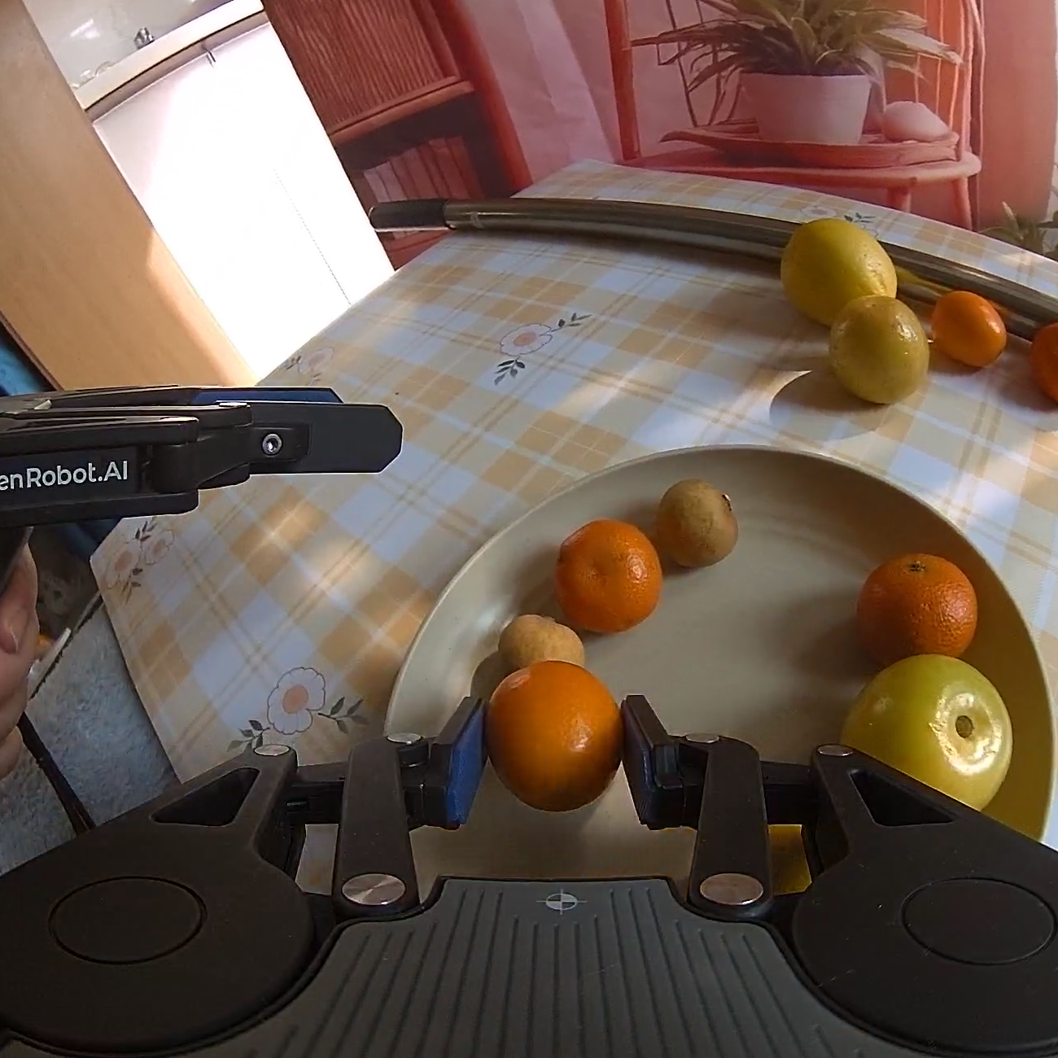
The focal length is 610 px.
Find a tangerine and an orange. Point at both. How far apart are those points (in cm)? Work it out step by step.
Tangerine: pixel (918, 604), depth ~ 14.5 cm
Orange: pixel (552, 721), depth ~ 12.5 cm
Offset in the image plane ~ 10.3 cm
Depth offset = 14.5 - 12.5 = 2.0 cm
Distance = sqrt(offset in the image plane**2 + depth offset**2) = sqrt(10.3**2 + 2.0**2) = 10.5 cm
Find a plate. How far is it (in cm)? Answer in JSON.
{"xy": [746, 648], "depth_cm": 18.7}
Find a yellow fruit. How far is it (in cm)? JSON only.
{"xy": [832, 262], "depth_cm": 23.4}
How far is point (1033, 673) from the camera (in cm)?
13.0
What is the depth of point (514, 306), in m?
0.357
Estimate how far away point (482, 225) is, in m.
0.443
